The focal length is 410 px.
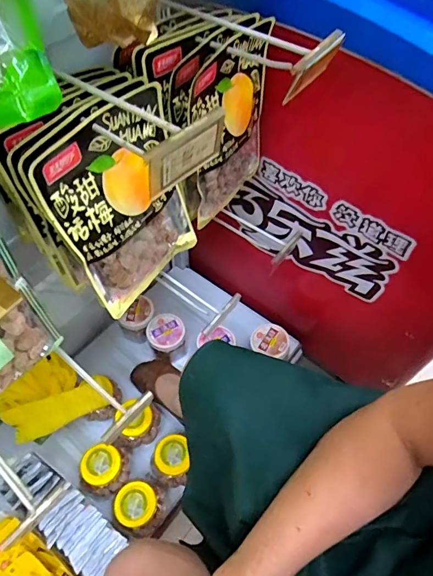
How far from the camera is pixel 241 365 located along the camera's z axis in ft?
1.560

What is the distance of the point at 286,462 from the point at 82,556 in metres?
0.484

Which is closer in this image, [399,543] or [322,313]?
[399,543]

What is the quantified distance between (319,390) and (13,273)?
33.8 centimetres

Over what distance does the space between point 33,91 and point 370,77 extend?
41.2 centimetres

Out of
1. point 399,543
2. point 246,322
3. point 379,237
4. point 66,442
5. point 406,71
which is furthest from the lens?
point 246,322

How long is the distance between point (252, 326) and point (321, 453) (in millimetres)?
703

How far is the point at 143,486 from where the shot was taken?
0.767 meters

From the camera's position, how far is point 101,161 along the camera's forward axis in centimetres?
41.1

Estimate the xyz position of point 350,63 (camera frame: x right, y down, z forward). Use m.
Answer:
(0.169, -0.283, 0.515)

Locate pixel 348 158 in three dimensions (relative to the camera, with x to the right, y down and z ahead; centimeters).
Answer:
(20.5, -20.0, 63.4)

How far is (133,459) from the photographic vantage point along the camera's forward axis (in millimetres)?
904

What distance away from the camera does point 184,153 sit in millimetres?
308

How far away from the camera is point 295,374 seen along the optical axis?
18.29 inches

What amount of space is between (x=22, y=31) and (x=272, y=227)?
24.29 inches

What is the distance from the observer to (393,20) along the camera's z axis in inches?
18.67

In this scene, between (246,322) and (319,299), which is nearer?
(319,299)

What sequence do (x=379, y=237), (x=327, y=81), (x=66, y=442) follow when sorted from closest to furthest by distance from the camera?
(x=327, y=81) → (x=379, y=237) → (x=66, y=442)

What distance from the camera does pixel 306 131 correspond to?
2.119 ft

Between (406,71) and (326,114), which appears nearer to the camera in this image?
(406,71)

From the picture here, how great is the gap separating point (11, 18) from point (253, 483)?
17.90 inches

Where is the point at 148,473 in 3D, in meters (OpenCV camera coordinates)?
(-0.143, 0.391, 0.862)

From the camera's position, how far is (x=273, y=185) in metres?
0.762
